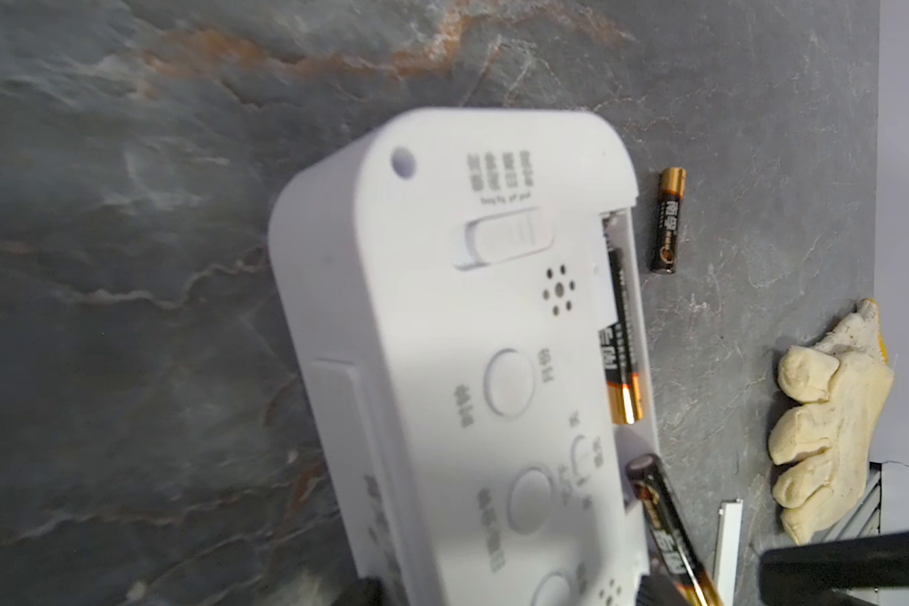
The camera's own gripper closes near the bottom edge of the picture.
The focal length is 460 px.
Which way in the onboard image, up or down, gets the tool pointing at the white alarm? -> up
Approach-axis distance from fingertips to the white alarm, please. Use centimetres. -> 1.0 cm
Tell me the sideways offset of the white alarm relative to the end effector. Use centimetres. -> left: 0.9 cm
